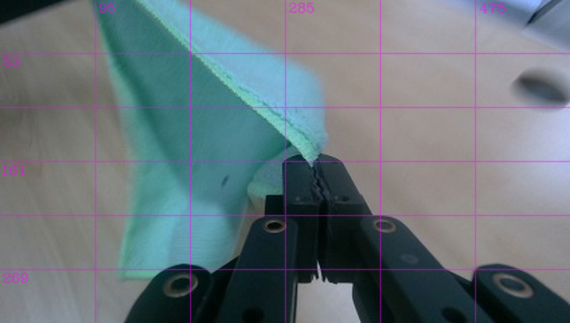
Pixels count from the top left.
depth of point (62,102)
317 mm
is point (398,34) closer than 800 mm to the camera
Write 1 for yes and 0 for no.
1
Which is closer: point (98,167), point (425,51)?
point (98,167)
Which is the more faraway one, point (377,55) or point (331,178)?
point (377,55)
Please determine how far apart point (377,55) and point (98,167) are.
314 mm
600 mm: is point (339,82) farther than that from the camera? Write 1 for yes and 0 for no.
0
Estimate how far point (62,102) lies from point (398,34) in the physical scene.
398 mm
